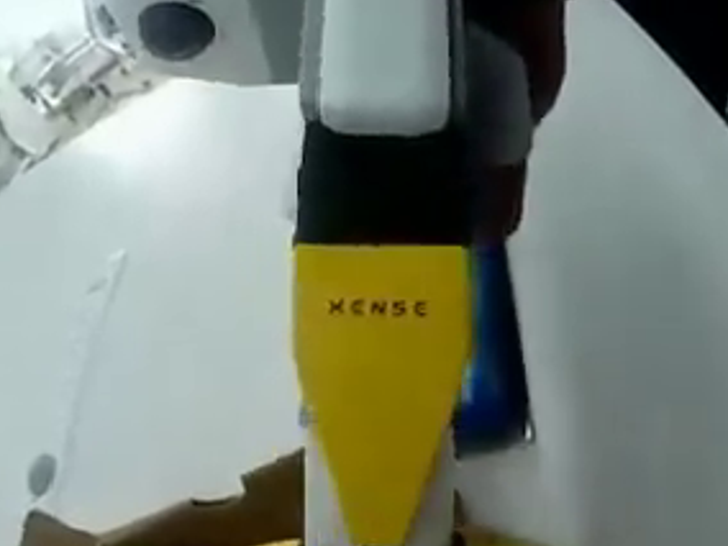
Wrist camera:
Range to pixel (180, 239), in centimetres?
50.8 centimetres.

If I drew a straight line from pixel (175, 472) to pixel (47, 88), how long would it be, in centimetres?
429.7 centimetres.

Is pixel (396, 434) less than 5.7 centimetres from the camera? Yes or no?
No.

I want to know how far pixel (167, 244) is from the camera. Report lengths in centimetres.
51.0 centimetres.

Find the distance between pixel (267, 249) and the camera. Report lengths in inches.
17.2 inches.

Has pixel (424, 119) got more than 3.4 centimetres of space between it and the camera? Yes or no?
Yes.

